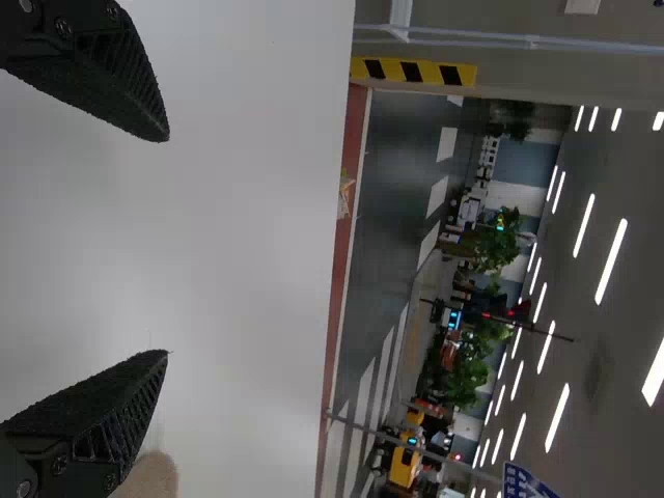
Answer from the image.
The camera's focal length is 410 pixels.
distance from camera to the point at (x=266, y=252)	43 cm
distance from camera to the point at (x=120, y=167)	24 cm
distance from camera to the point at (x=356, y=91)	276 cm
distance from camera to the point at (x=180, y=51)	26 cm
distance from camera to the point at (x=621, y=319)	470 cm
